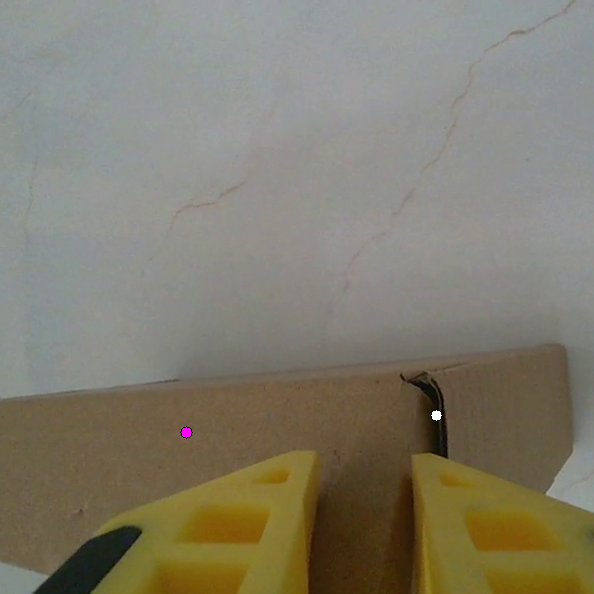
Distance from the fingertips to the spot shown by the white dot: 1.8 cm.
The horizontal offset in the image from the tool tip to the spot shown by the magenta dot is 4.5 cm to the left.
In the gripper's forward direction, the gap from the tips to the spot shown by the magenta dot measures 2.5 cm.
